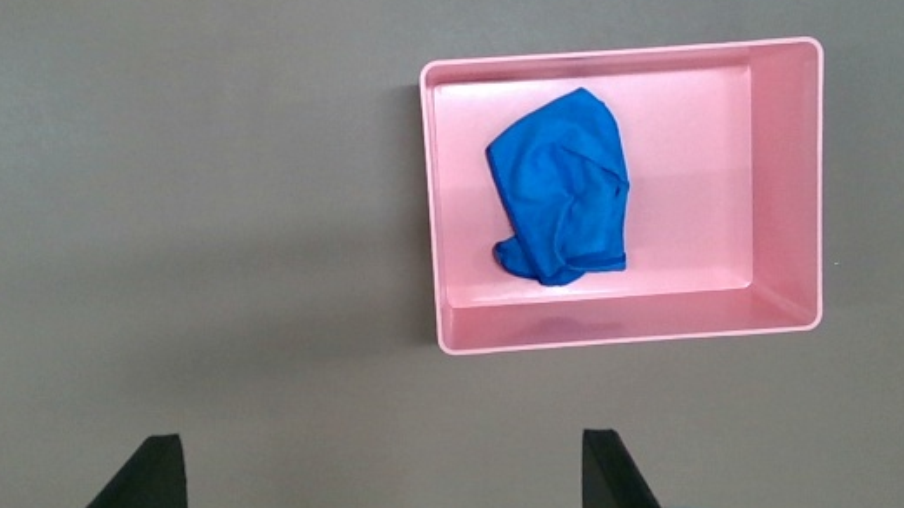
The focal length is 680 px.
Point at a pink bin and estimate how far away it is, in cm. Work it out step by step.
Location: (720, 119)
Edge pixels: (430, 208), (819, 184)
Size in pixels = sqrt((819 - 430)**2 + (208 - 184)**2) = 390 px
Actual size ~ 32.7 cm
Distance from the camera = focal length * actual size / size in pixels = 680 * 32.7 / 390 = 57.0 cm
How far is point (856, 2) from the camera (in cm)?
61.4
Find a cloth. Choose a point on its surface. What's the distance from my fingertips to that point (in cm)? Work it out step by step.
Where the fingertips would meet: pixel (384, 444), depth ~ 16.4 cm
Cloth: pixel (557, 162), depth ~ 61.6 cm
Ahead = object depth - fingertip depth = 61.6 - 16.4 = 45.2 cm
Right of the fingertips ~ 12.9 cm
Down from the fingertips ~ -9.3 cm
Distance = sqrt(ahead**2 + right**2 + down**2) = sqrt(45.2**2 + 12.9**2 + (-9.3)**2) = 47.9 cm
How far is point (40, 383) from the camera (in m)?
0.662
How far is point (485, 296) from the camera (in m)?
0.651
